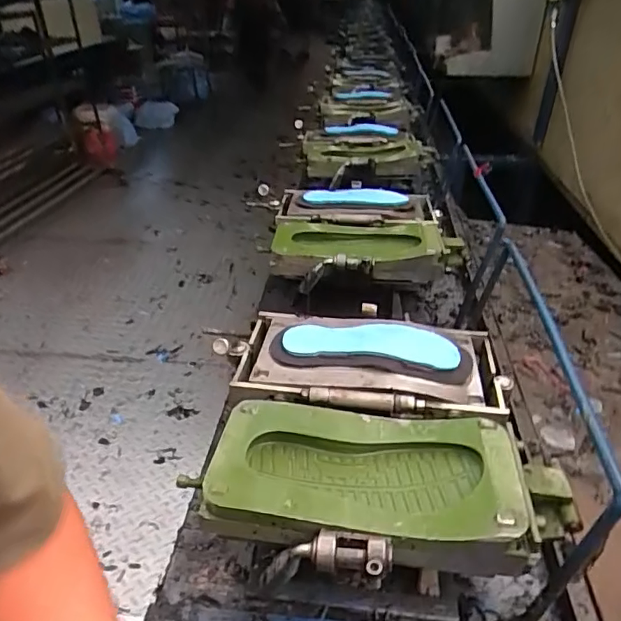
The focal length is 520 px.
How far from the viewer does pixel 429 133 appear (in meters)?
2.026

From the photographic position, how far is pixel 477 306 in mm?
1025

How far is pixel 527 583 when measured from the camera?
25.76 inches

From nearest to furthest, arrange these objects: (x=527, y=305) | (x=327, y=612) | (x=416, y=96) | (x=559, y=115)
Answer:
(x=327, y=612), (x=527, y=305), (x=416, y=96), (x=559, y=115)

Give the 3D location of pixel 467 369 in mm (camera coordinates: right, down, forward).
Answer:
(221, 84, 733)

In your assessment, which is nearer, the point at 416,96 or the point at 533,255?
the point at 533,255

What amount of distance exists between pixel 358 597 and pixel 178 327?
5.562 feet

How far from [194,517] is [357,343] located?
13.30 inches

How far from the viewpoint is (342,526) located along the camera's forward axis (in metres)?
0.541

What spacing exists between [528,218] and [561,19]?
846 millimetres

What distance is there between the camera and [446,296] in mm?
1237

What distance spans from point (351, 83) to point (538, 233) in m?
1.097

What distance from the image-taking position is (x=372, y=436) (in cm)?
64.9

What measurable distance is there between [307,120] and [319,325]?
175.2 cm

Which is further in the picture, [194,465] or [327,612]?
[194,465]

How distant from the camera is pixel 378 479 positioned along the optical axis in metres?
0.623

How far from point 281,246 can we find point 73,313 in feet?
5.327

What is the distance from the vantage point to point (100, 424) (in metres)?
1.809

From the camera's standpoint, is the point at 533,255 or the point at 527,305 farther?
the point at 533,255

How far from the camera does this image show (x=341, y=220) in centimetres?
118.7

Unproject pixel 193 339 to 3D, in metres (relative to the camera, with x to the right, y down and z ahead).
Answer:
(-0.486, 0.119, 2.168)

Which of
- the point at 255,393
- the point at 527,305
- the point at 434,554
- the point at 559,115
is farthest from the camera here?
the point at 559,115

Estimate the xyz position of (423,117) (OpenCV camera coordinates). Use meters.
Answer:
(0.426, -0.726, 1.961)
